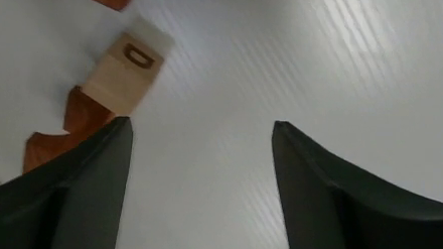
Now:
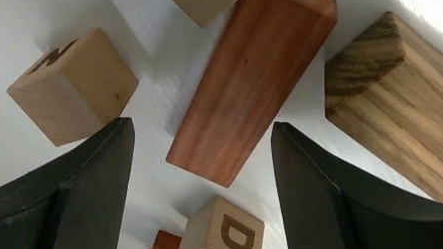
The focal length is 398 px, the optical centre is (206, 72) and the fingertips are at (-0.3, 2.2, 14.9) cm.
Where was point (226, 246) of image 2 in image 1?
[127, 59]
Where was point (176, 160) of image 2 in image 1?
out of view
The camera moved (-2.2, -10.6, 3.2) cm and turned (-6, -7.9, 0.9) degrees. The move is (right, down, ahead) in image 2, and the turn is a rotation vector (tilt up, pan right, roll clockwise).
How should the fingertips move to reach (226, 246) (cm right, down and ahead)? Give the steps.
In image 1: (127, 59)
Lens distortion: small
Without the rotation = (127, 59) rotated by (6, 7.9, -0.9) degrees = (182, 18)
Shift in y = 18 - 246 = -228 px
Pixels from centre = 18 - 72 = -54 px
Depth = (focal length * move down - pixels from centre * move ahead) / shift = (398 * (-10.6) - (-54) * 3.2) / (-228) = (-4218.8 - (-172.8)) / (-228) = -4046 / (-228) = 17.7 cm
Right of the camera = (x - centre x) * depth / focal length = (226 - 206) * 17.7 / 398 = 0.9 cm
Down from the camera = (y - centre y) * depth / focal length = (246 - 72) * 17.7 / 398 = 7.7 cm
From the fingertips = (right, down, depth) - fingertips = (0.9, 7.7, 17.7) - (-0.3, 2.2, 14.9) = (1.2, 5.5, 2.8) cm
Between the fingers? no
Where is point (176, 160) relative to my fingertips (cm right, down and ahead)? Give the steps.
In image 1: out of view, so can't triangulate
Estimated depth ~ 16.8 cm
Right of the camera = (x - centre x) * depth / focal length = (176 - 206) * 16.8 / 398 = -1.3 cm
Down from the camera = (y - centre y) * depth / focal length = (160 - 72) * 16.8 / 398 = 3.7 cm
From the fingertips = (right, down, depth) - fingertips = (-1.3, 3.7, 16.8) - (-0.3, 2.2, 14.9) = (-1.0, 1.5, 1.9) cm
Between the fingers? no
